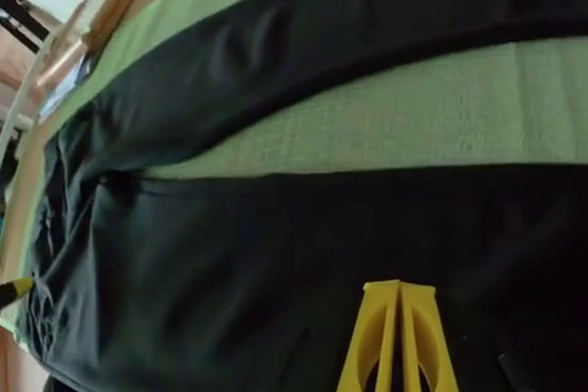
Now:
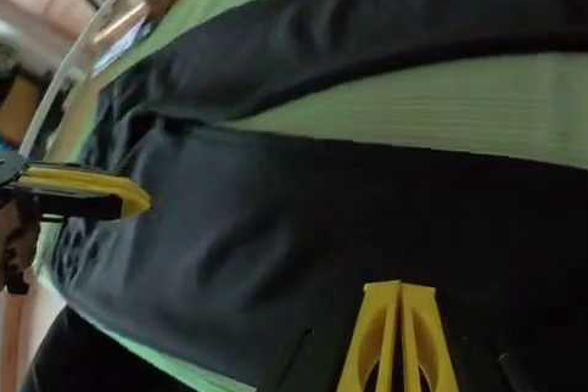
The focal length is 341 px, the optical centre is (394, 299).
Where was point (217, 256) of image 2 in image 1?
[184, 310]
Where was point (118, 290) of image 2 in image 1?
[94, 357]
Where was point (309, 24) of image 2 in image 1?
[246, 46]
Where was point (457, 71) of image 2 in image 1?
[406, 76]
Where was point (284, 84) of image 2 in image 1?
[227, 115]
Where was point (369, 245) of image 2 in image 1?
[339, 281]
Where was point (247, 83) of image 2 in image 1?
[190, 118]
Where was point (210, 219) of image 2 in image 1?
[171, 271]
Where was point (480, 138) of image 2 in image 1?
[440, 146]
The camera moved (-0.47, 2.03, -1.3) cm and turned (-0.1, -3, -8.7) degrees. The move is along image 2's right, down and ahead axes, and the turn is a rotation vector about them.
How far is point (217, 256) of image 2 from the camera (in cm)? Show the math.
Match in image 1: (184, 310)
Lens distortion: too large to triangulate
Depth by eye ~ 26.7 cm
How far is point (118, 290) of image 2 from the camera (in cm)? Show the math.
Match in image 1: (94, 357)
Lens distortion: too large to triangulate
Depth by eye ~ 30.7 cm
